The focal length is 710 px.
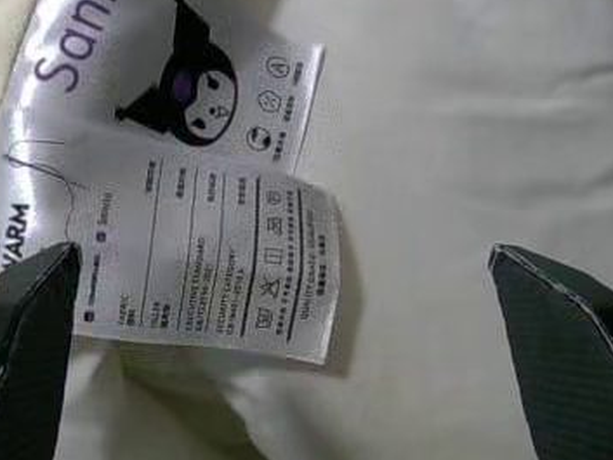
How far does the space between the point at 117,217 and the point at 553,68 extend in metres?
0.152

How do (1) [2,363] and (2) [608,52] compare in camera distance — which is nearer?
(1) [2,363]

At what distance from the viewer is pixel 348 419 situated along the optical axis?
201mm

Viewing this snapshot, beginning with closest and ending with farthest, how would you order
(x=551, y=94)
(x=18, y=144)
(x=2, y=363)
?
(x=2, y=363), (x=18, y=144), (x=551, y=94)

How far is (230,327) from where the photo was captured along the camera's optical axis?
0.187 m

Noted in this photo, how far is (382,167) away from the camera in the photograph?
0.662ft

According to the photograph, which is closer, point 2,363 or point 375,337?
point 2,363

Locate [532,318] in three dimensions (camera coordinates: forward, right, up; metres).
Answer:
(0.107, 0.033, -0.013)

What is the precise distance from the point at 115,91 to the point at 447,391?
122 mm

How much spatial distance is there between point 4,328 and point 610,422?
72 mm

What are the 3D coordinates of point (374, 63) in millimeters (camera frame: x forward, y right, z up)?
(208, 20, 50)

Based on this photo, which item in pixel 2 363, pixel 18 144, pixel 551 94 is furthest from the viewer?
pixel 551 94

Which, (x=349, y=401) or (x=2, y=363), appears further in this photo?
(x=349, y=401)

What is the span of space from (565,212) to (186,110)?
11.9 centimetres

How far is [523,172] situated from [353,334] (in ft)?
0.237

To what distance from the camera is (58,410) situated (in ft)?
0.312

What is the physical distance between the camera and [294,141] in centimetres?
20.1

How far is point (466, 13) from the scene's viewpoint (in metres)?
0.226

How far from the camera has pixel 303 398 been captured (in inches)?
7.89

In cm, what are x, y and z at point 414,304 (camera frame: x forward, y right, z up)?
(20.0, 2.9, -2.0)

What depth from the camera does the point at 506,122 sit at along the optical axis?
21.7 cm

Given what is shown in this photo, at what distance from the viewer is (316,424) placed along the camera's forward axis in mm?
203

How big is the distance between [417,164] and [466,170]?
0.015m
